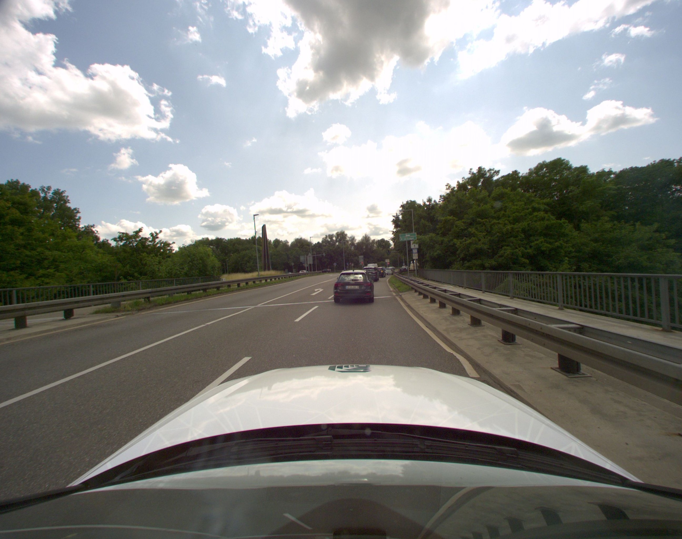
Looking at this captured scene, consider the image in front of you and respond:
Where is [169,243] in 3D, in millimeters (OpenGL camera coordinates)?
(-14374, 1951, -20783)

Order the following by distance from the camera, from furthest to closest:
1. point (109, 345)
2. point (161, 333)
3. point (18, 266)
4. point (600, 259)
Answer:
point (600, 259)
point (18, 266)
point (161, 333)
point (109, 345)

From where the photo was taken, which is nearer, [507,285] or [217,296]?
[507,285]

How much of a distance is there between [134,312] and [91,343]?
430cm

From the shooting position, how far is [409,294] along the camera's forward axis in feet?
42.6

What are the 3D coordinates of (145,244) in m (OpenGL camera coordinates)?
(-16.48, 1.89, -21.00)

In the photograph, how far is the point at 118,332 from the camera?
6.47m

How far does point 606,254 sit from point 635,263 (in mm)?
2108

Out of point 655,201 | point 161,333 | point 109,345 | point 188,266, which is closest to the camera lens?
point 109,345

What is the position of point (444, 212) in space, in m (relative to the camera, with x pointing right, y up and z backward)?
(11.21, 6.24, -29.10)

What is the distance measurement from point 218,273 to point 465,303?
21.4 metres

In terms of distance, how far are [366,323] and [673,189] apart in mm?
58256

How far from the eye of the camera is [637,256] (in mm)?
22536

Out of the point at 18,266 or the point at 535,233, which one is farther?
the point at 535,233

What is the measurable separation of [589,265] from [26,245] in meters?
38.8

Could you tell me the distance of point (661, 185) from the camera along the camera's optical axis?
3769 cm

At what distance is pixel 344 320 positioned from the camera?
7.49 m

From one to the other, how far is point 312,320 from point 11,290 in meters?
12.2

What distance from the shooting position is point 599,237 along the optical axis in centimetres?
2421

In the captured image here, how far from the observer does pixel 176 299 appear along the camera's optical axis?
11663 millimetres

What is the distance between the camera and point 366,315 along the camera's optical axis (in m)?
8.14

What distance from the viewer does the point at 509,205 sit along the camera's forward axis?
2640 cm

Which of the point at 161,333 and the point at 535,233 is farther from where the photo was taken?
the point at 535,233
